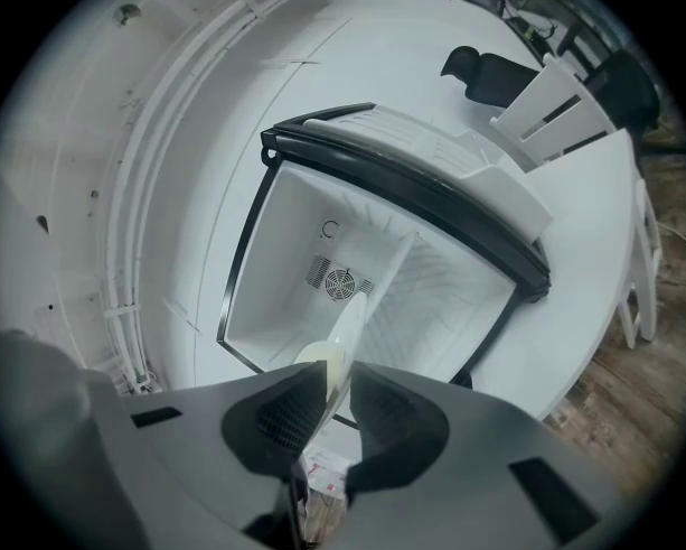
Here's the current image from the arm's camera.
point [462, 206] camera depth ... 158 mm
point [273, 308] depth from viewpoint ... 446 mm
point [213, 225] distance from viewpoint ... 1024 mm
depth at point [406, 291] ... 420 mm
